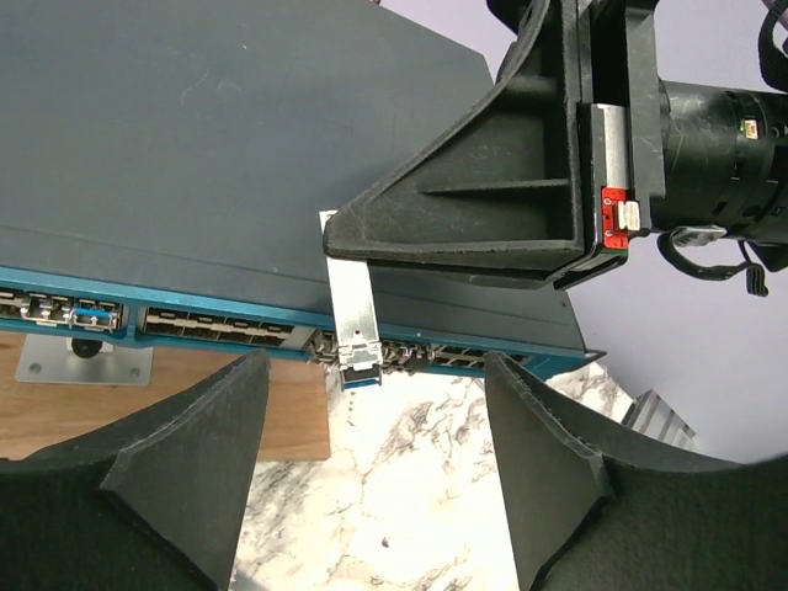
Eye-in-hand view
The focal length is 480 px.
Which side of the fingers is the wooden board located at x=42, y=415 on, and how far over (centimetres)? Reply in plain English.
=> 28.3cm to the left, approximately.
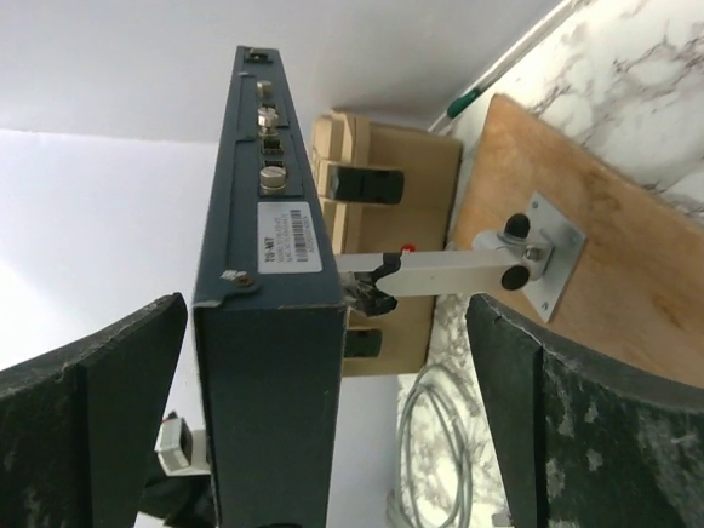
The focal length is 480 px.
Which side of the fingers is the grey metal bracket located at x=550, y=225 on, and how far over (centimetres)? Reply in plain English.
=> 21.1cm to the right, approximately.
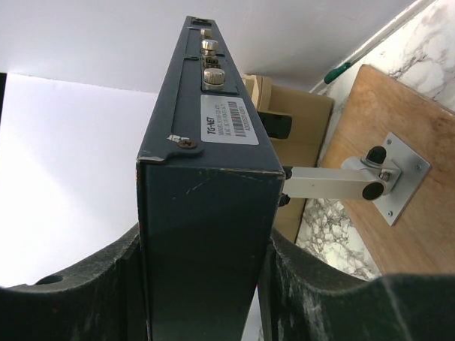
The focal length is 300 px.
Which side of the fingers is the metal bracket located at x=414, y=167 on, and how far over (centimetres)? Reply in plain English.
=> 25.6cm to the right, approximately.
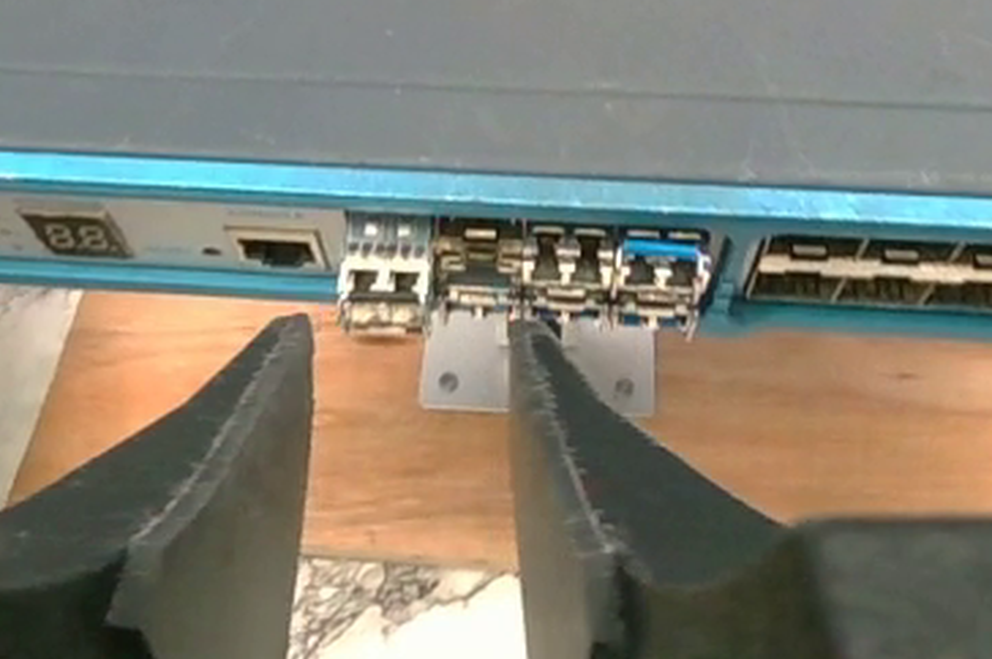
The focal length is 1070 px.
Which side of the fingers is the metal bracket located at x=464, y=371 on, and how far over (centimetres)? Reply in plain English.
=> 0.9cm to the right, approximately.
